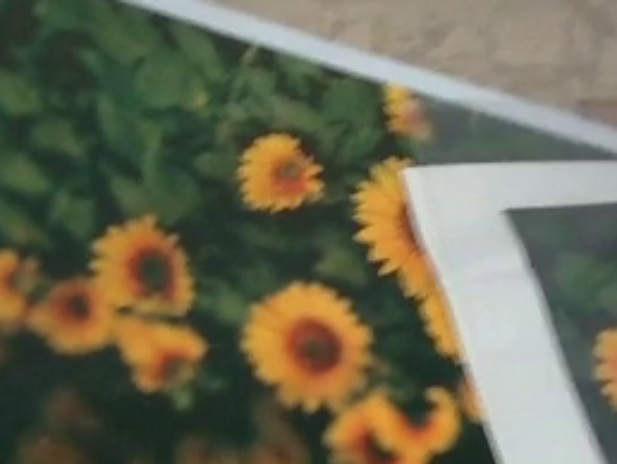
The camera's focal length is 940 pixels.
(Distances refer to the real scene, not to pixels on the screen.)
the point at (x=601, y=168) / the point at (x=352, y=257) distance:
0.17 metres.
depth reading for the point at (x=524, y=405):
0.41 metres.
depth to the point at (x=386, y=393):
0.39 metres.
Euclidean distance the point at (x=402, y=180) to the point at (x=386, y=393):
0.12 metres.
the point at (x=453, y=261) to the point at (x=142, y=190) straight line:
0.15 metres.
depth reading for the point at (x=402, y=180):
0.46 metres.
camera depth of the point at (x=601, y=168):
0.51 metres.
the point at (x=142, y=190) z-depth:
0.40 metres.
